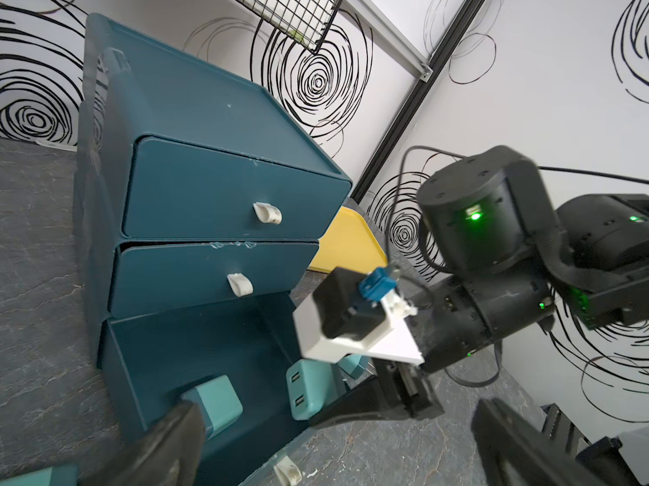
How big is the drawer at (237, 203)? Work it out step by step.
Physical span: about 17.8 cm
Opposite edges: (129, 185), (331, 219)
Span in pixels = sqrt((331 - 129)^2 + (219 - 185)^2) = 205 px
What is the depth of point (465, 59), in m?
0.77
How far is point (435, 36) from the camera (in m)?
0.77
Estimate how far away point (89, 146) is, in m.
0.26
